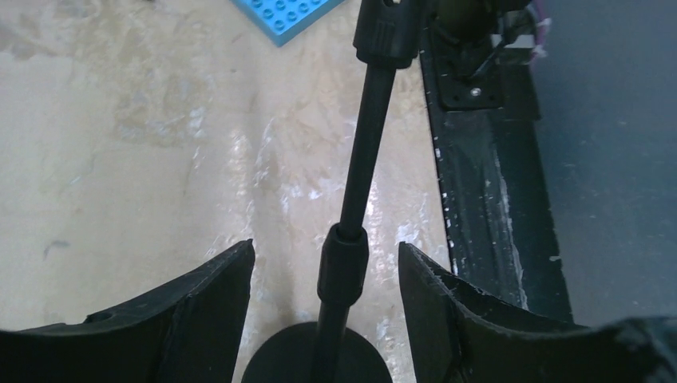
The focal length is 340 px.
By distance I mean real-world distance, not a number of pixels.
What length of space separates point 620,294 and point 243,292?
37.8 centimetres

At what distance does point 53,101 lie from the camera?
0.978 feet

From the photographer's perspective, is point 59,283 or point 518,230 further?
point 518,230

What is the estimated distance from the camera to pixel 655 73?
1.331 ft

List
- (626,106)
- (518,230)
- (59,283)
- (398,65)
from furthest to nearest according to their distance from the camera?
1. (626,106)
2. (518,230)
3. (59,283)
4. (398,65)

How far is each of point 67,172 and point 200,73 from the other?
0.468ft

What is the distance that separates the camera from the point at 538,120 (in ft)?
1.201

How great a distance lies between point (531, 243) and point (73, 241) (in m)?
0.408

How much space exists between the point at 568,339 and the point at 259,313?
10.92 inches

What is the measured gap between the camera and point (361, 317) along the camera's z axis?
11.82 inches

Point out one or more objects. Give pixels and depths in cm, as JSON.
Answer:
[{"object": "collar", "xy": [343, 267], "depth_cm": 16.6}]

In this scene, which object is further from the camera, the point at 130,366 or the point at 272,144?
the point at 272,144

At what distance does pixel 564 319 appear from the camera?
1.055 feet

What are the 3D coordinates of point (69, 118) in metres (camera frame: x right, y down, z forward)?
(-0.240, -0.067, 0.297)

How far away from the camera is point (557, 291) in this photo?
327 mm

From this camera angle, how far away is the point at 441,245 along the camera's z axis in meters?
0.326

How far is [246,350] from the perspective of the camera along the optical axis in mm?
280

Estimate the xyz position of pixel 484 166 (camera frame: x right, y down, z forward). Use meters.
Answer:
(0.143, -0.028, 0.346)
